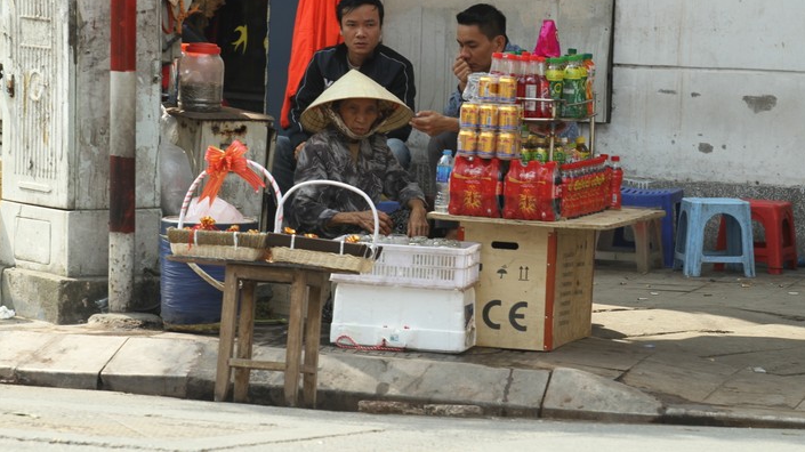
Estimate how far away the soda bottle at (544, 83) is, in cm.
1604.7
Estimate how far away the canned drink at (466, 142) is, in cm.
1583.6
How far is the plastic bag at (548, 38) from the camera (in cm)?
1867.2
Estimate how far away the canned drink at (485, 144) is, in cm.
1575.8
